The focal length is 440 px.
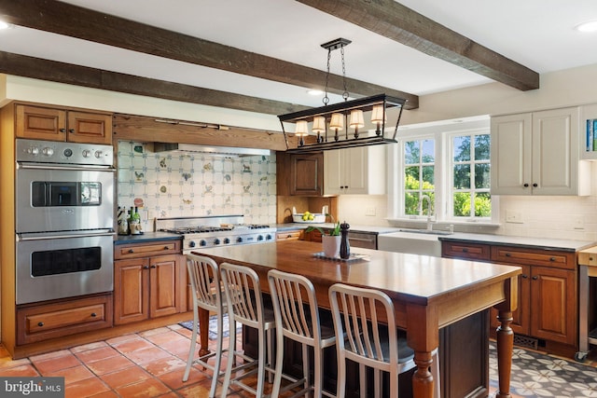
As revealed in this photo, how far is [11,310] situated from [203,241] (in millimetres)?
1747

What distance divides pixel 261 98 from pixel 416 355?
364 cm

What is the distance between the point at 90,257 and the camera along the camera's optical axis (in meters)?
3.83

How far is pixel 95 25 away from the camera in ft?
8.27

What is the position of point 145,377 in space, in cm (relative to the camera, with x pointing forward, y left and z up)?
(312, 109, -128)

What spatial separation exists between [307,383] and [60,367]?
199cm

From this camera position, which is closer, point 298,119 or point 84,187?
point 298,119

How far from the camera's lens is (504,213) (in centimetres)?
445

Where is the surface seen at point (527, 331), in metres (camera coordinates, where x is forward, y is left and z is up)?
(3.65, -1.91, -1.11)

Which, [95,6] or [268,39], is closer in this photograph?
[95,6]

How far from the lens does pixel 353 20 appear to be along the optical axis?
2.29 m

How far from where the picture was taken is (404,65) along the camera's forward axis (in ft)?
12.0

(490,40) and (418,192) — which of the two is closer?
(490,40)

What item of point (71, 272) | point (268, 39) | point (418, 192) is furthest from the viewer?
point (418, 192)

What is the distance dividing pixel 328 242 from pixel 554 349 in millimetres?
2154

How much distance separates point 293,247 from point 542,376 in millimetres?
2034

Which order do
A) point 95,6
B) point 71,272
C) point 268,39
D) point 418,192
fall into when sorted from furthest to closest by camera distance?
point 418,192 > point 71,272 > point 268,39 > point 95,6

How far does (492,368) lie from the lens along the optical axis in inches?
127

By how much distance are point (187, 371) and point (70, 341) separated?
1415mm

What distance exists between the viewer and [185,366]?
332 centimetres

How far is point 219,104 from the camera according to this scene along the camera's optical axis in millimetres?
4594

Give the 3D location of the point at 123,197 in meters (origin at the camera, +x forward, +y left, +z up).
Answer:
(4.59, 1.84, 0.02)

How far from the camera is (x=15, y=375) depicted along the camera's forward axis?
3.22 m
